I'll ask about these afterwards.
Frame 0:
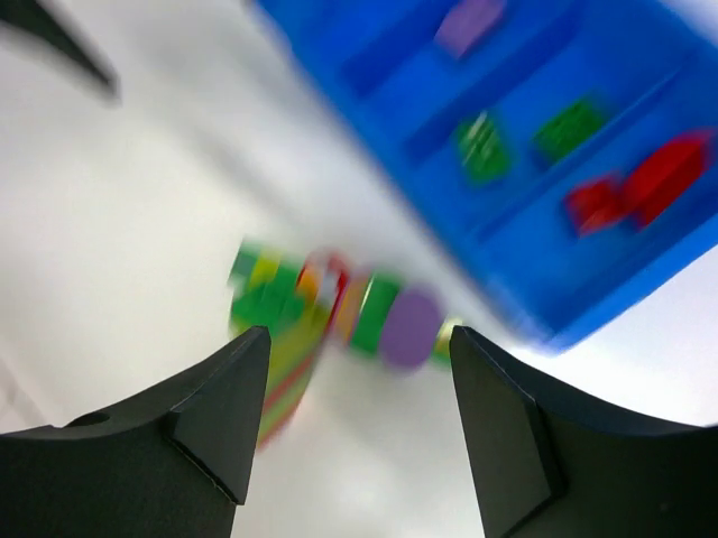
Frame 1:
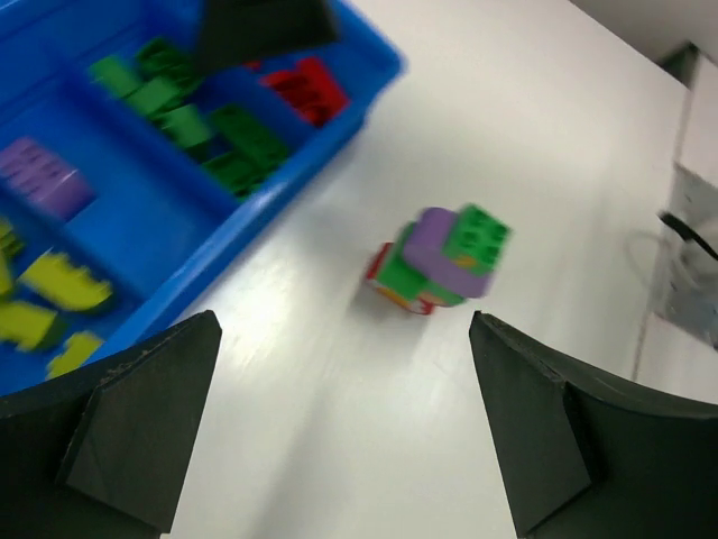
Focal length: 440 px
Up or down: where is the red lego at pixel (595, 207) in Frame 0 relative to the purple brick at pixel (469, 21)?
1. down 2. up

1

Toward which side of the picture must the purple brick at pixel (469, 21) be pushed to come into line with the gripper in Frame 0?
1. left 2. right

1

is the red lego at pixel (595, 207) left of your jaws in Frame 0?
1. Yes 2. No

2

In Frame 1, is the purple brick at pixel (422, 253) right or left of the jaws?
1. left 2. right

2

